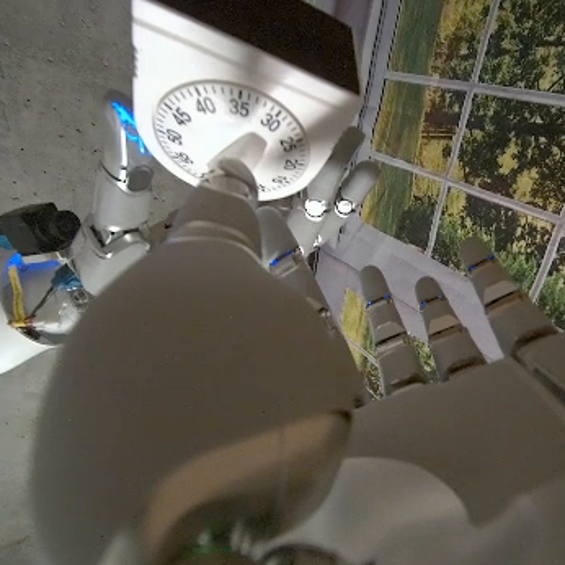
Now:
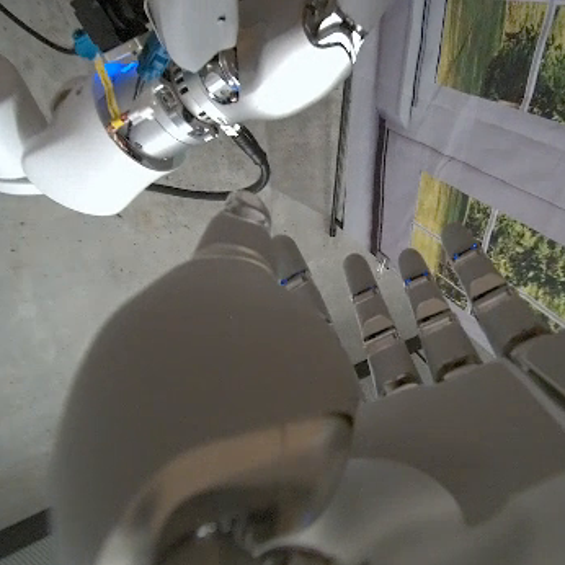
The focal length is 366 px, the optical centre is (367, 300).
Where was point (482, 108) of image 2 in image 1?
[396, 246]
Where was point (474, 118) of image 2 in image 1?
[390, 253]
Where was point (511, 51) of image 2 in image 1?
[418, 209]
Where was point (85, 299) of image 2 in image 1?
out of view
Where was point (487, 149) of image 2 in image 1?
[400, 280]
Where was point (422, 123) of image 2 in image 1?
[347, 248]
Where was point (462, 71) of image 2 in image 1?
[381, 215]
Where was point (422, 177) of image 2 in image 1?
[346, 293]
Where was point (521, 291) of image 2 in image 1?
hidden
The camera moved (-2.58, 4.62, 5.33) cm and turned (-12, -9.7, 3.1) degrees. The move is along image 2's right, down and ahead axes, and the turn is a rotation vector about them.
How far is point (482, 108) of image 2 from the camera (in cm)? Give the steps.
In image 1: (396, 246)
Lens distortion: small, but non-square pixels can throw off triangulation
Estimated depth ≈ 59.8 cm
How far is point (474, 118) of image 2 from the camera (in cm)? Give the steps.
In image 1: (390, 253)
Lens distortion: small, but non-square pixels can throw off triangulation
Estimated depth ≈ 61.8 cm
